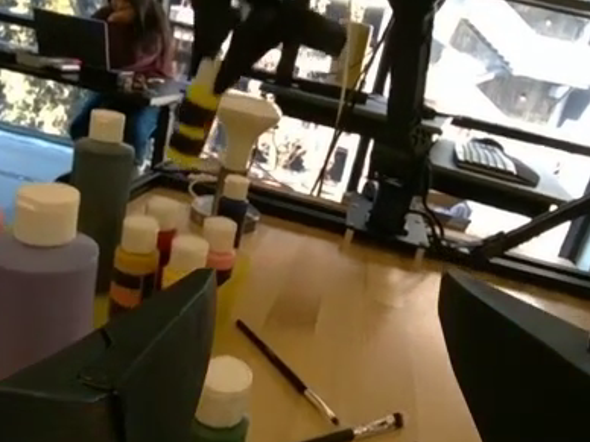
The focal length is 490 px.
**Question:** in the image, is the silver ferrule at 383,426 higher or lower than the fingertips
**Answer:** Lower.

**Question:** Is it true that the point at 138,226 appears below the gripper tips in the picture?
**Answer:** No.

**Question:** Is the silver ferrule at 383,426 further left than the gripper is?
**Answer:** No.

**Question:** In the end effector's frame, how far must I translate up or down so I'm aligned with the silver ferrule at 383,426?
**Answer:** 0.223 m down.

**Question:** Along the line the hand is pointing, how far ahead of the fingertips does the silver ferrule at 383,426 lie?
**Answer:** 0.190 m.

